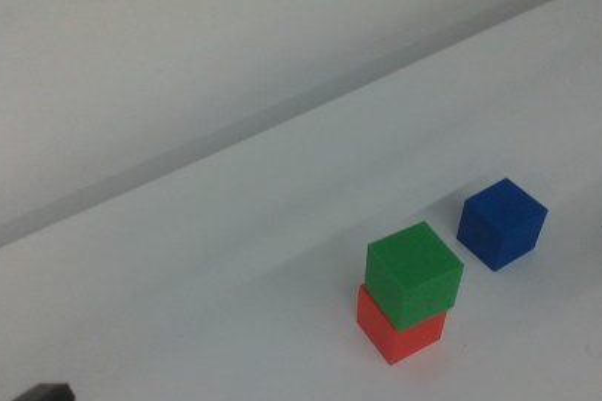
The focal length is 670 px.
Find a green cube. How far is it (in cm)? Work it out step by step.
Pixel: (414, 268)
Opposite edges: (370, 294), (454, 255)
Apparent span = √((454 − 370)² + (294 − 255)²) = 93 px
Actual span ≈ 6.9 cm
Depth = focal length × actual span ÷ apparent span = 670 × 6.9 ÷ 93 = 49.7 cm
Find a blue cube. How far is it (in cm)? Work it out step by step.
Pixel: (503, 216)
Opposite edges: (473, 253), (526, 193)
Apparent span = √((526 − 473)² + (253 − 193)²) = 80 px
Actual span ≈ 6.7 cm
Depth = focal length × actual span ÷ apparent span = 670 × 6.7 ÷ 80 = 56.1 cm
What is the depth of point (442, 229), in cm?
61.2
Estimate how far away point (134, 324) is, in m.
0.553
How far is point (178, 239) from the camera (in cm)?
61.6
